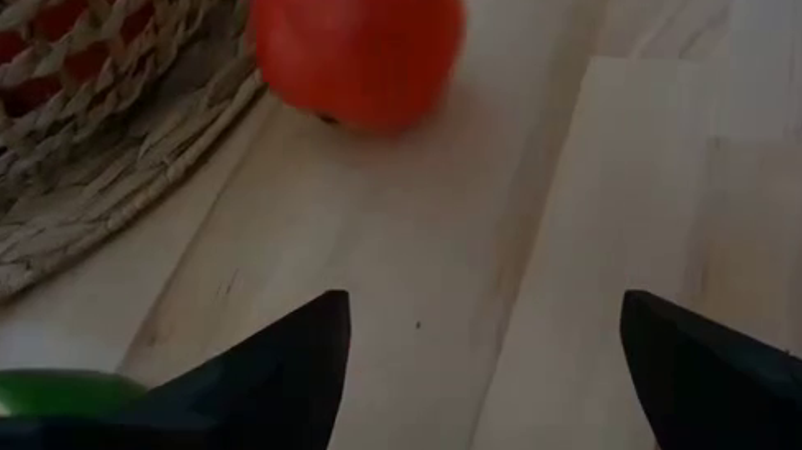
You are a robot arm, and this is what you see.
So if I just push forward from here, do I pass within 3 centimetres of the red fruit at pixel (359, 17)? no
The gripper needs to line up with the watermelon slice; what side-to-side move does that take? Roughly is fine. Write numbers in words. left thirteen centimetres
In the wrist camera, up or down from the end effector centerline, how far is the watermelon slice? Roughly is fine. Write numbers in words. down five centimetres
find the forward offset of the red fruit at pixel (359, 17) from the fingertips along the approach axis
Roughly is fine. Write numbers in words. nine centimetres
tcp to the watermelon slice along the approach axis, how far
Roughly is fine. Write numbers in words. three centimetres
